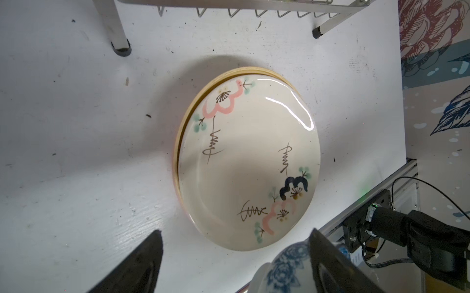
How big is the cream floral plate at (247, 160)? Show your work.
Physical size ≈ 20.1 cm
Edges: (229, 248), (264, 69)
Apparent size = √((264 - 229)² + (248 - 69)²) = 182 px
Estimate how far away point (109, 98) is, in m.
0.164
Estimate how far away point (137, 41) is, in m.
0.174
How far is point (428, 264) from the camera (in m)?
0.283
